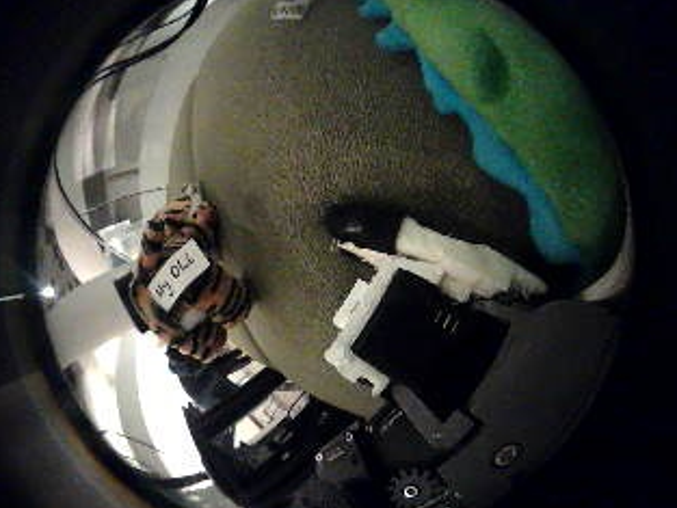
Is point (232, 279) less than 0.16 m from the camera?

yes

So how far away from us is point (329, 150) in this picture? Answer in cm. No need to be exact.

approximately 6 cm

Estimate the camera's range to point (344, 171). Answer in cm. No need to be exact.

approximately 6 cm

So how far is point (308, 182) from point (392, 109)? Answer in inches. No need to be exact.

approximately 2 in

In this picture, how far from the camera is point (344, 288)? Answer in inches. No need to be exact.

approximately 3 in

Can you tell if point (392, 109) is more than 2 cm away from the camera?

yes

